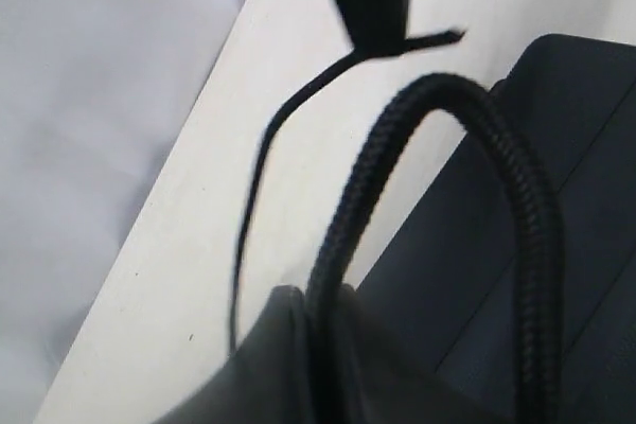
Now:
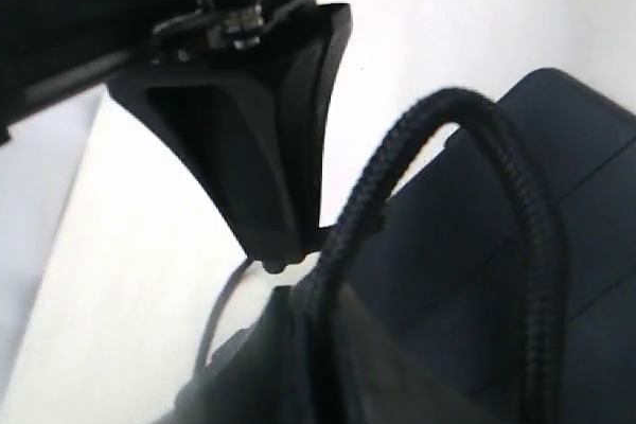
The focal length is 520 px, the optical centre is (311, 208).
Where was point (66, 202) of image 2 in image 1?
[208, 75]
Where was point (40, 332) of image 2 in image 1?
[172, 194]
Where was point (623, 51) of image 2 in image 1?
out of view
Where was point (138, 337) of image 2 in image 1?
[282, 215]
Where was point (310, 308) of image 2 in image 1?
on the gripper
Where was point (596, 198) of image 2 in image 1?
out of view
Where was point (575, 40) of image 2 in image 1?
out of view
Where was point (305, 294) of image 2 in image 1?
on the gripper
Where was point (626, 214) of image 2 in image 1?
out of view
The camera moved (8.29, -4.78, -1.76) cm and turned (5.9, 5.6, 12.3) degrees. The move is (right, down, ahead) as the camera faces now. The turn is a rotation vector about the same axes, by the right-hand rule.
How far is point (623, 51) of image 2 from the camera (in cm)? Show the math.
Match in image 1: out of view, so can't triangulate
Depth ~ 28.2 cm
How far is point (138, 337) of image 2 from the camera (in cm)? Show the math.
Match in image 1: (282, 215)
Lens distortion: small
Without the rotation = (282, 215) rotated by (-5.9, -5.6, -12.3) degrees = (239, 280)
Parallax in x = 239 - 138 = 101 px
Pixels from centre = 239 - 311 = -72 px
Depth = (focal length * move right - pixels from centre * move ahead) / parallax = (520 * 8.29 - (-72) * (-1.76)) / 101 = (4310.8 - 126.72) / 101 = 4184.08 / 101 = 41.4 cm
